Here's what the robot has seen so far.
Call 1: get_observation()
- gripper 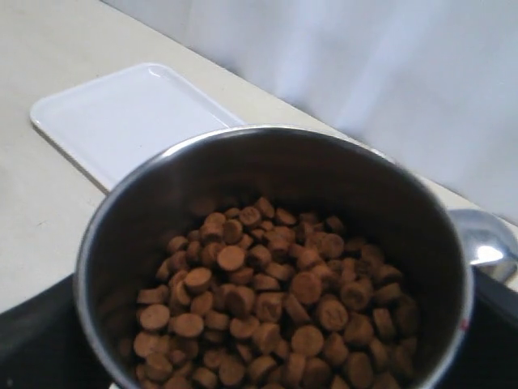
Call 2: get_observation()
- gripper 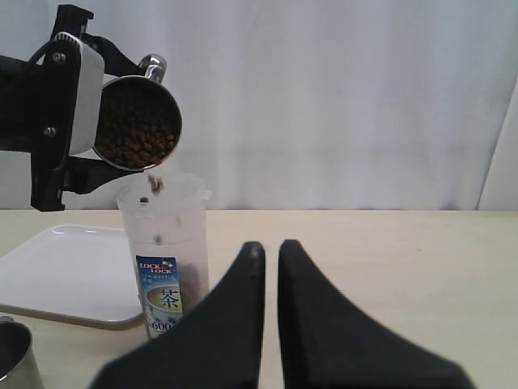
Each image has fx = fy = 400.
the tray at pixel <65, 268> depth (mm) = 570
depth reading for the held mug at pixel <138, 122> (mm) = 275
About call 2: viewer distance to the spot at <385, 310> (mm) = 472
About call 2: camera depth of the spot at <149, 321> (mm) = 403
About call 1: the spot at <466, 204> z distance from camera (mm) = 576
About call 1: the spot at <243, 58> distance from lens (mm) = 605
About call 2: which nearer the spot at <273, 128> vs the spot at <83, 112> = spot at <83, 112>
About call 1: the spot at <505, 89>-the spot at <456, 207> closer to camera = spot at <505, 89>
